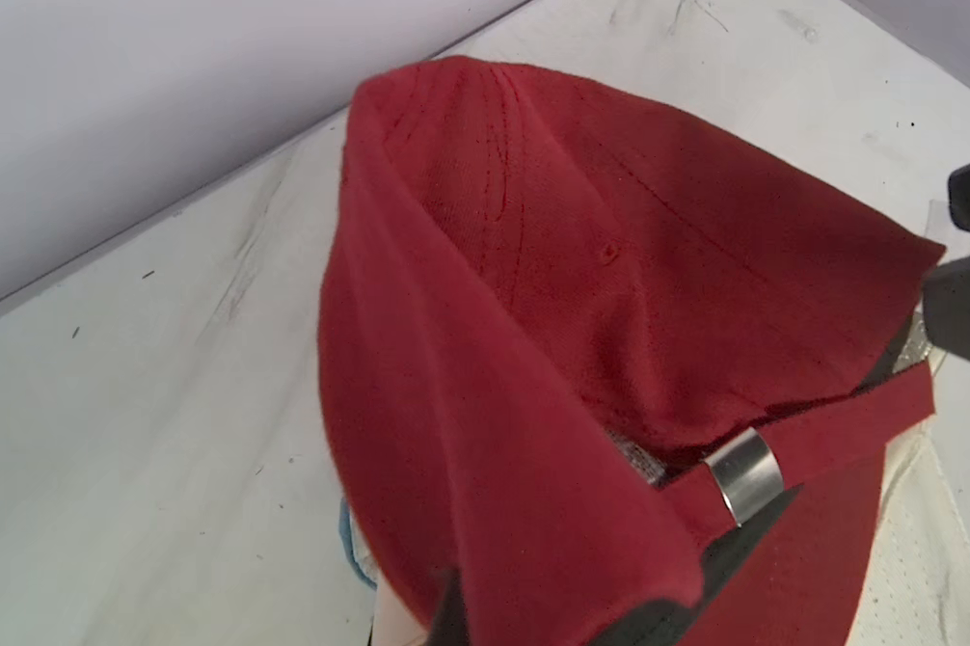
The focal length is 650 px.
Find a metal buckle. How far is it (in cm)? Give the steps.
Pixel: (747, 472)
Edge pixels: (730, 440), (763, 506)
Span in the image = sqrt((763 - 730)**2 + (506 - 440)**2) = 74 px
Physical span ~ 2.0 cm
Distance = focal length * physical span / span in the image = 650 * 2.0 / 74 = 17.6 cm
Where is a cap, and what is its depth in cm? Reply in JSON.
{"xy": [593, 276], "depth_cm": 19.2}
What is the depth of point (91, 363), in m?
0.328
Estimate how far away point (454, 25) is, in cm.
47.1
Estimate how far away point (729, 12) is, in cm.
50.6
